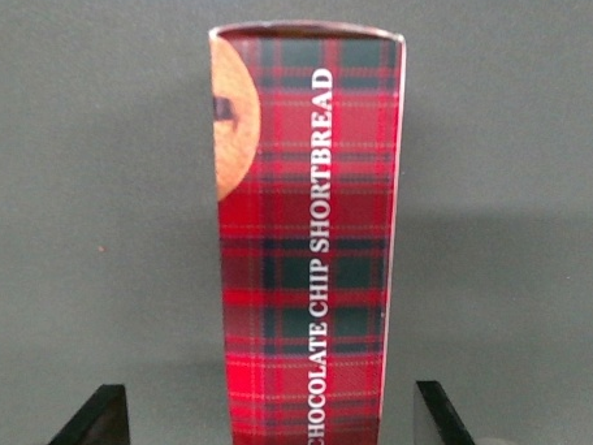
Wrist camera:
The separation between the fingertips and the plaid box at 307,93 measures 0.10 m.
